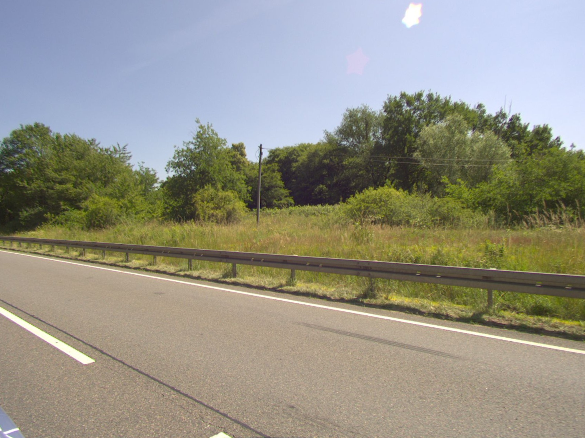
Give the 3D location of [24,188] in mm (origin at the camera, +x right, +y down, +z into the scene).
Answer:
(-27694, -3115, 36172)

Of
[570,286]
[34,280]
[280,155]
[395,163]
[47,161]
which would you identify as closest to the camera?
[570,286]

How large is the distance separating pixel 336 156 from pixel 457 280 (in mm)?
45703

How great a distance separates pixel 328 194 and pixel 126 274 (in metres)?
37.6

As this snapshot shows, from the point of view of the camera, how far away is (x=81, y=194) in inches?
1356

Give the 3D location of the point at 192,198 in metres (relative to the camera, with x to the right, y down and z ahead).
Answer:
(-8.65, -1.77, 30.90)

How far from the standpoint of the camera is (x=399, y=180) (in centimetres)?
4503

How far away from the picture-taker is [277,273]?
35.7 feet

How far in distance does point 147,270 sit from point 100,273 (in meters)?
1.32

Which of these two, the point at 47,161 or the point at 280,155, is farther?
the point at 280,155

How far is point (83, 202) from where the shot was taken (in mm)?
31397

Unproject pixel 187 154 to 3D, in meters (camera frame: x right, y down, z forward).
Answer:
(-8.80, -5.23, 29.87)

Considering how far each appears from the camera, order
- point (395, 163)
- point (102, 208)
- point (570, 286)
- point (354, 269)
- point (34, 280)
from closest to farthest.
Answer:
point (570, 286) → point (354, 269) → point (34, 280) → point (102, 208) → point (395, 163)

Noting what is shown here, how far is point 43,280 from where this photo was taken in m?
8.95

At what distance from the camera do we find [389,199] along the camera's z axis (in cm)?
2614

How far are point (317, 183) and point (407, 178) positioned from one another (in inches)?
441

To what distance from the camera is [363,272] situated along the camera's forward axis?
22.7ft

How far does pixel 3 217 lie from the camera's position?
43705mm

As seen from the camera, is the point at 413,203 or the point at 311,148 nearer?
the point at 413,203

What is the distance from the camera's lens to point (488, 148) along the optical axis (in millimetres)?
33927

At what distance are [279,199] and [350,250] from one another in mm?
35727

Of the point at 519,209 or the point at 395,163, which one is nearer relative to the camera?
the point at 519,209

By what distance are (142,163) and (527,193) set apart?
3372 cm
